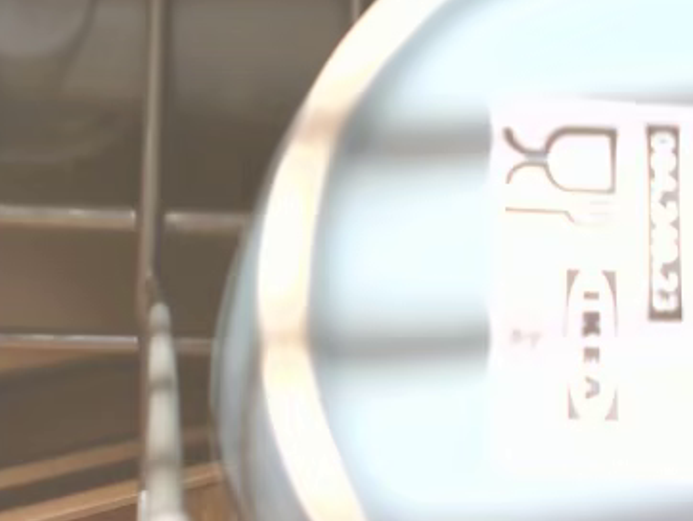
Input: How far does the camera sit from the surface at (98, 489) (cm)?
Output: I'd say 46 centimetres.
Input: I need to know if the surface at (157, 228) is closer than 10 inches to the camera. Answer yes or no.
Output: yes
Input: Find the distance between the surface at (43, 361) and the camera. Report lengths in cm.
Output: Looks like 46 centimetres.
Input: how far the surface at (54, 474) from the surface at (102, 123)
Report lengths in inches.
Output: ~11 inches
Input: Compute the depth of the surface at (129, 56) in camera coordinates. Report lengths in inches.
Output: 7 inches from the camera.
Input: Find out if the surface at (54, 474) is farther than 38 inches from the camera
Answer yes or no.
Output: no
